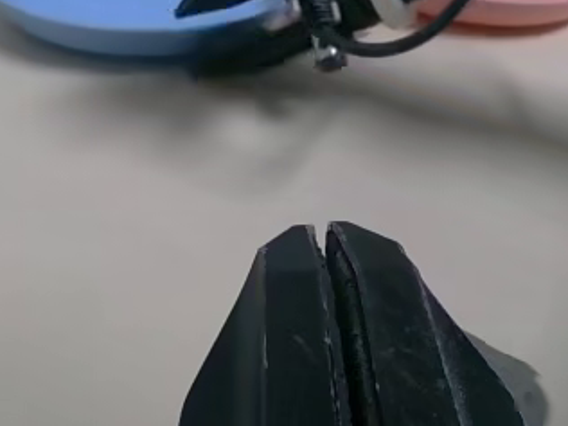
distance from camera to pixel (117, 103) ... 335 millimeters
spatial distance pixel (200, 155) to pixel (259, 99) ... 57 millimeters
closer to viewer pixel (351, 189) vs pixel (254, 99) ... Pixel (351, 189)
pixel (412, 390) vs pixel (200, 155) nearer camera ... Pixel (412, 390)
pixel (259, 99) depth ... 349 millimeters
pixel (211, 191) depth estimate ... 288 millimeters
